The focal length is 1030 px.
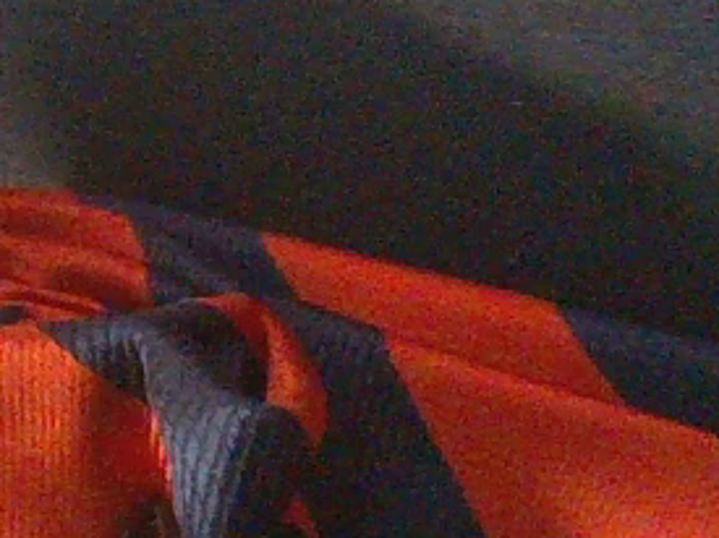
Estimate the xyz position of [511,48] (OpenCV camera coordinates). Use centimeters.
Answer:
(1.5, -2.2, 10.4)

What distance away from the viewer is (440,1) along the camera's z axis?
0.107m

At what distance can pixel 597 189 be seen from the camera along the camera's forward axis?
4.01 inches

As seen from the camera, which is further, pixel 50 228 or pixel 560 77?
pixel 50 228

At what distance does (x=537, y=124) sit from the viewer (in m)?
0.104

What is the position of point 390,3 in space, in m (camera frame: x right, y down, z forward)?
(0.003, -0.028, 0.109)

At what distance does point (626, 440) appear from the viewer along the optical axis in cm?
9.2

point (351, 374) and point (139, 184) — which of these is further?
point (139, 184)

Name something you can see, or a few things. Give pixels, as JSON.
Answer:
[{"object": "tie", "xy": [14, 453]}]

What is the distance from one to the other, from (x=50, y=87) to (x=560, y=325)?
0.076 meters

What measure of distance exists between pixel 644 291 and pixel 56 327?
0.055 meters

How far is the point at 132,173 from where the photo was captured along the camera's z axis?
0.131 metres

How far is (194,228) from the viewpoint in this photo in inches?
4.66

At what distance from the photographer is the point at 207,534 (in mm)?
82

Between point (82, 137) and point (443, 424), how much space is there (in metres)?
0.066

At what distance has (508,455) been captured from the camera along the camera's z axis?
0.314 feet

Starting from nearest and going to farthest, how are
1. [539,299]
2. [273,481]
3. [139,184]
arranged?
[273,481]
[539,299]
[139,184]

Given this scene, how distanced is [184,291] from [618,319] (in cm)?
4.4
